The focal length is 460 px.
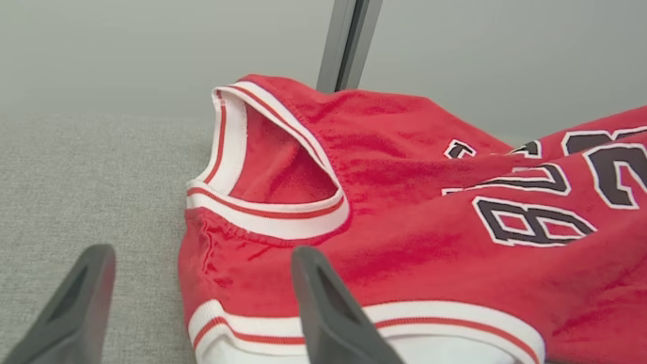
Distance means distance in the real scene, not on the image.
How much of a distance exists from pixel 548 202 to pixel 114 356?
9.23 inches

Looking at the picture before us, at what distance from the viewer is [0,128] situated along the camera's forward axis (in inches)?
13.55

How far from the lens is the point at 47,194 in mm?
261

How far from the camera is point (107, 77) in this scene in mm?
649

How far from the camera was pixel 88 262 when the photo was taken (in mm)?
86

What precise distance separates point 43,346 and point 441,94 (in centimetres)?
75.8

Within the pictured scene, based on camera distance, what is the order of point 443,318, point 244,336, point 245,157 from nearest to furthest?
point 244,336 → point 443,318 → point 245,157

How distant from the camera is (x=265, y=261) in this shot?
20.8 cm

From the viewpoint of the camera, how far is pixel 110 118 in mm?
381

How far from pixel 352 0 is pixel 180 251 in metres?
0.550

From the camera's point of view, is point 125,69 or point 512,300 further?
point 125,69

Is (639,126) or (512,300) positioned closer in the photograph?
(512,300)

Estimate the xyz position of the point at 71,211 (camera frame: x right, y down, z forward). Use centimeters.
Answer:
(-14.9, 1.6, 25.0)

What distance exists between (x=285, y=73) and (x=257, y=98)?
402mm

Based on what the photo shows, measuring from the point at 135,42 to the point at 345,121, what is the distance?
446mm

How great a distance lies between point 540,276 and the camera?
0.707ft

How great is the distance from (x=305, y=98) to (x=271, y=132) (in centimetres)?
3.3

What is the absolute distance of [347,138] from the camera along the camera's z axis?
316 millimetres

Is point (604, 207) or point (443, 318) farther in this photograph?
point (604, 207)

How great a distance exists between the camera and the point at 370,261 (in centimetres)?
22.8

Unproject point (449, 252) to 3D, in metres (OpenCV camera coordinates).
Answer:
(0.060, 0.035, 0.238)

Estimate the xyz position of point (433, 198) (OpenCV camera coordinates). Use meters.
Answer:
(0.059, 0.010, 0.273)

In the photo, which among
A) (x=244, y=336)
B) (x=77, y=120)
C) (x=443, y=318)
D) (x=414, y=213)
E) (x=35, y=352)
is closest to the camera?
(x=35, y=352)
